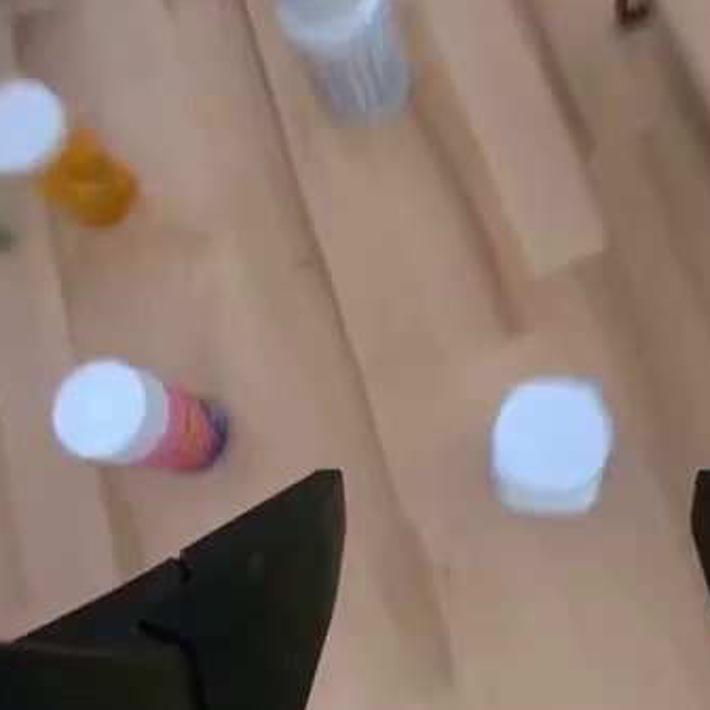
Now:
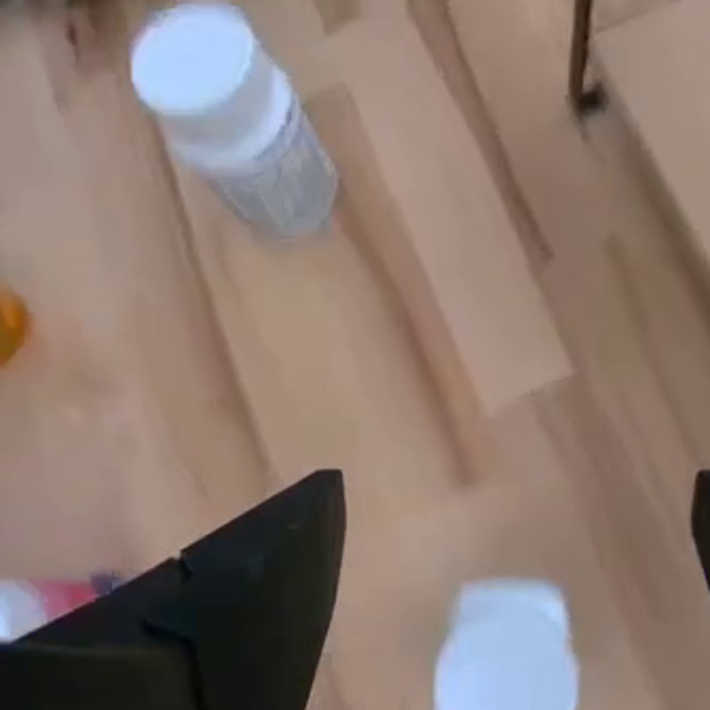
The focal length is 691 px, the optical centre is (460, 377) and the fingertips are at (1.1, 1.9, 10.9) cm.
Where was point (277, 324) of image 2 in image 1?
[354, 197]
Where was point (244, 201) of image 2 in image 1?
[333, 82]
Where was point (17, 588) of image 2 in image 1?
[149, 379]
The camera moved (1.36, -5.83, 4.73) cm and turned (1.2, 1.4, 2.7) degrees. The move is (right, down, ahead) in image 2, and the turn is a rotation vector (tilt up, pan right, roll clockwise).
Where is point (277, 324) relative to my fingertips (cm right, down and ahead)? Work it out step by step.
Same point in image 1: (354, 197)
Lens distortion: small
Corrected for the turn = (354, 197) rotated by (-1.2, -1.4, -2.7) degrees = (329, 217)
Parallax in y = 217 − 324 = -107 px
Pixels from centre = 217 − 377 = -160 px
Depth = (focal length × move down − pixels from centre × move ahead) ÷ parallax = (691 × (-5.83) − (-160) × 4.73) ÷ (-107) = (-4028.53 − (-756.8)) ÷ (-107) = -3271.73 ÷ (-107) = 30.6 cm
Right of the camera = (x − centre x) × depth ÷ focal length = (277 − 460) × 30.6 ÷ 691 = -8.1 cm
Down from the camera = (y − centre y) × depth ÷ focal length = (324 − 377) × 30.6 ÷ 691 = -2.3 cm
Offset = (right, down, depth) − fingertips = (-8.1, -2.3, 30.6) − (1.1, 1.9, 10.9) = (-9.2, -4.2, 19.7) cm
Between the fingers? no
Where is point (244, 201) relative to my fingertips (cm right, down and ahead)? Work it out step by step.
Same point in image 1: (333, 82)
Lens distortion: small
Corrected for the turn = (333, 82) rotated by (-1.2, -1.4, -2.7) degrees = (303, 104)
Parallax in y = 104 − 201 = -97 px
Pixels from centre = 104 − 377 = -273 px
Depth = (focal length × move down − pixels from centre × move ahead) ÷ parallax = (691 × (-5.83) − (-273) × 4.73) ÷ (-97) = (-4028.53 − (-1291.29)) ÷ (-97) = -2737.24 ÷ (-97) = 28.2 cm
Right of the camera = (x − centre x) × depth ÷ focal length = (244 − 460) × 28.2 ÷ 691 = -8.8 cm
Down from the camera = (y − centre y) × depth ÷ focal length = (201 − 377) × 28.2 ÷ 691 = -7.2 cm
Offset = (right, down, depth) − fingertips = (-8.8, -7.2, 28.2) − (1.1, 1.9, 10.9) = (-9.9, -9.1, 17.3) cm
Between the fingers? no
